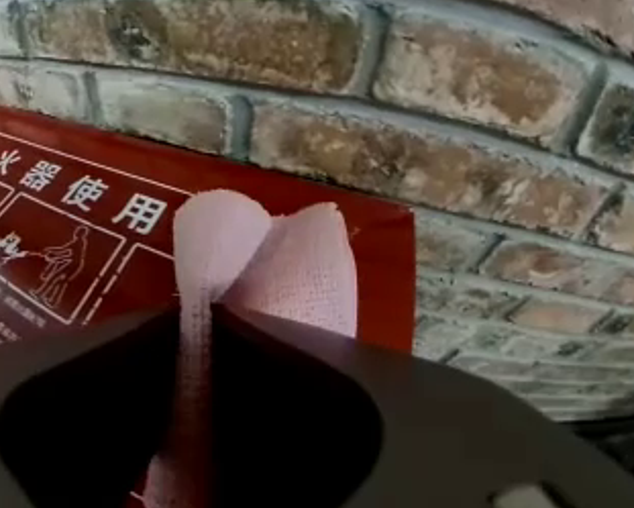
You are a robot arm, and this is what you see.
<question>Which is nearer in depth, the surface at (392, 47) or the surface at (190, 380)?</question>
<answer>the surface at (190, 380)</answer>
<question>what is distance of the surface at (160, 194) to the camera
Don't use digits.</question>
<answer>fourteen centimetres</answer>
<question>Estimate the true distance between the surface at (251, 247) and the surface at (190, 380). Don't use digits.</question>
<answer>five centimetres</answer>
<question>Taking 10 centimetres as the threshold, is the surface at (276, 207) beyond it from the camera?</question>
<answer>yes</answer>
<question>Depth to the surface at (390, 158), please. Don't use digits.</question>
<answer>eighteen centimetres</answer>
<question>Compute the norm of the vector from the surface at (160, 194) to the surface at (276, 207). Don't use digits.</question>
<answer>six centimetres</answer>
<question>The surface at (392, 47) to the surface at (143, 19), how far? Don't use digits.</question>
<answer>thirteen centimetres</answer>
